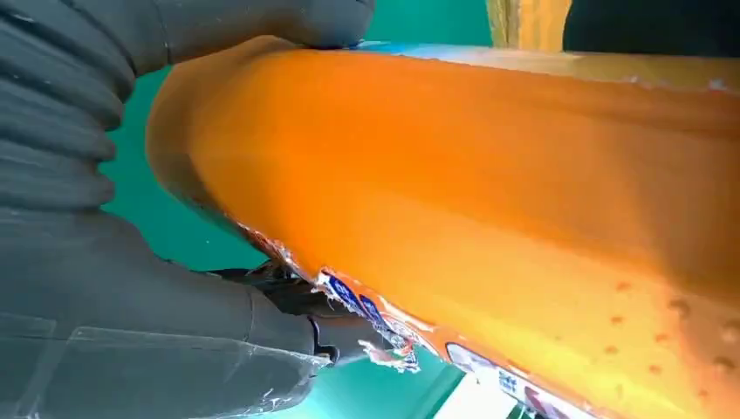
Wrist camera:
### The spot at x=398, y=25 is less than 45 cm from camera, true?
Yes.

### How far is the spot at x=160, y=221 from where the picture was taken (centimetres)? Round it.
23 cm.

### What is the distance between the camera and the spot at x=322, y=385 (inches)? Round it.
17 in.

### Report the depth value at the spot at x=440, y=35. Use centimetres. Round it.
31 cm.

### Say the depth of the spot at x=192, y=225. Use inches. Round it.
10 in.

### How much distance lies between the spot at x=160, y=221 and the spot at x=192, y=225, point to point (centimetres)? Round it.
2 cm.

